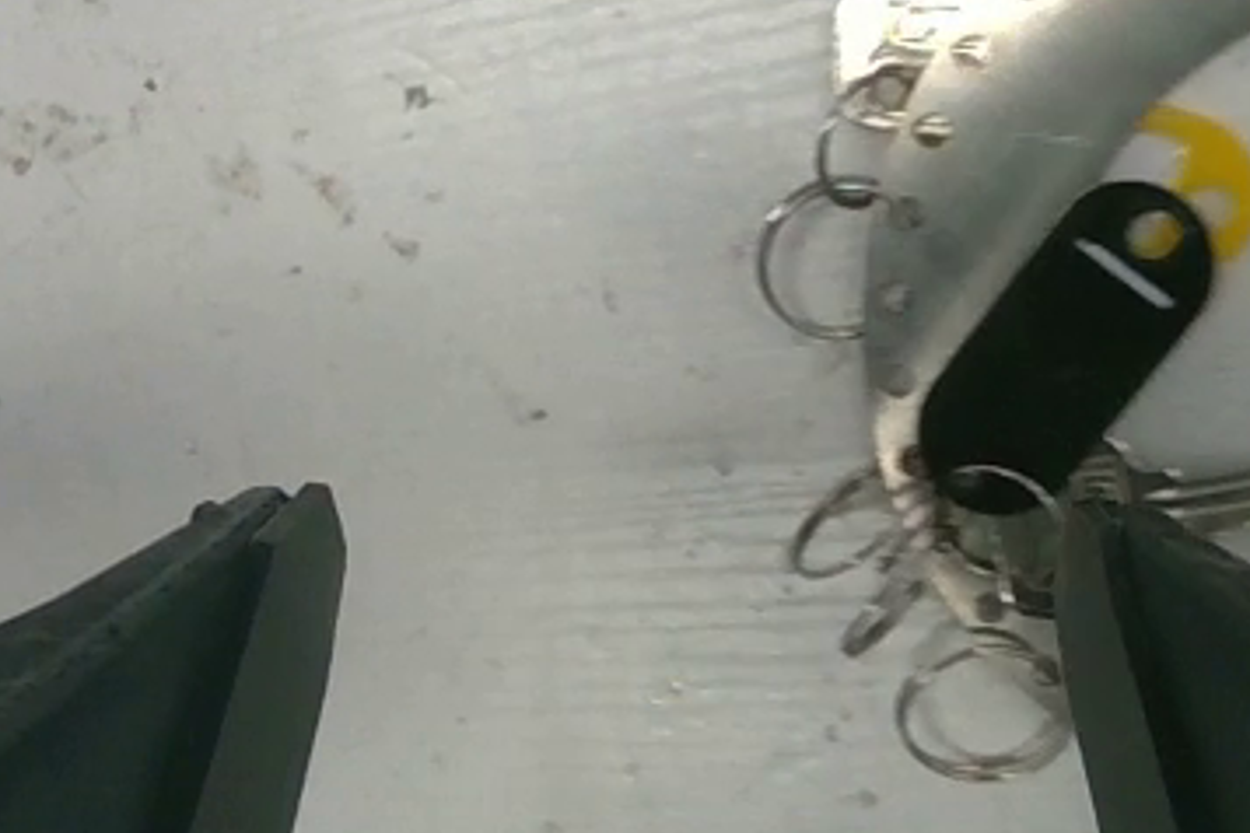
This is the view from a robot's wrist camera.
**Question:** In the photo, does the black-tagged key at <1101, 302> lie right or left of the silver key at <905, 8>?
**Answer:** Right.

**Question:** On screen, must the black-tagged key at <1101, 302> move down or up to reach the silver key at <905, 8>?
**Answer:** Up.

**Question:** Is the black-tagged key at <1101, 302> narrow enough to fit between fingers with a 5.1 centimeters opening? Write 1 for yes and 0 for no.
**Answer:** 1

